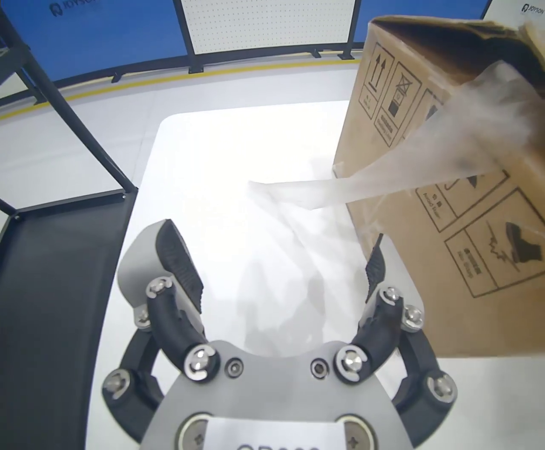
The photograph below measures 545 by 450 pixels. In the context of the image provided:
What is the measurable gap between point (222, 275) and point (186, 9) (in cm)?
222.1

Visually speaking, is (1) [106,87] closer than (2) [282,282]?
No

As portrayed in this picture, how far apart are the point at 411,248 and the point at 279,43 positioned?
2366mm

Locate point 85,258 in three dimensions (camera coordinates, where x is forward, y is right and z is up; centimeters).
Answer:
(44.5, -43.7, -7.6)

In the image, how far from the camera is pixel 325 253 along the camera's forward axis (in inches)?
8.93

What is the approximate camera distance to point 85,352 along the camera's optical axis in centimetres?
34.6

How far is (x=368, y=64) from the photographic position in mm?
168

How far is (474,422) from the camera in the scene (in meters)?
0.142

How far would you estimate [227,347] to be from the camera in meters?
0.061

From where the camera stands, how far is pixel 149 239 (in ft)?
0.276

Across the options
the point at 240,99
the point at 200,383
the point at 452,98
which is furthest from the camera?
the point at 240,99

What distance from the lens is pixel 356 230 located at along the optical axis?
23.9 cm

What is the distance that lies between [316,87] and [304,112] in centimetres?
160.5

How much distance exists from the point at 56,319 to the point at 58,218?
276 millimetres

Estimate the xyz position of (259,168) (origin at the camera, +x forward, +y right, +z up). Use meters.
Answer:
(0.297, -0.023, 0.084)

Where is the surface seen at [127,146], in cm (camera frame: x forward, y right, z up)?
(126.5, -95.2, 50.8)

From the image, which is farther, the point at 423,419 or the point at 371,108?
the point at 371,108

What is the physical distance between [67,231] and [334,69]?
220.8cm

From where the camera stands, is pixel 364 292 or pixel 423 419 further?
pixel 364 292

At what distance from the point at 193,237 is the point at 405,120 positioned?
229mm

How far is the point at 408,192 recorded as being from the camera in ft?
0.465

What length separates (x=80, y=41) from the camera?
1401 mm

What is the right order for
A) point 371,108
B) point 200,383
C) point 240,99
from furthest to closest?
1. point 240,99
2. point 371,108
3. point 200,383
